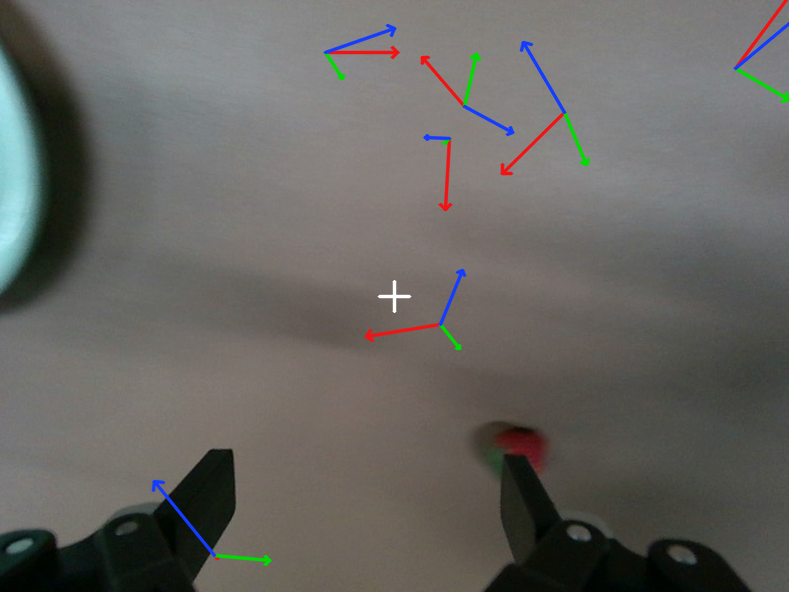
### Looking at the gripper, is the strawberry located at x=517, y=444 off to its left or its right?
Right

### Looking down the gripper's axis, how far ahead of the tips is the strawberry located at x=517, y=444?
10.8 centimetres

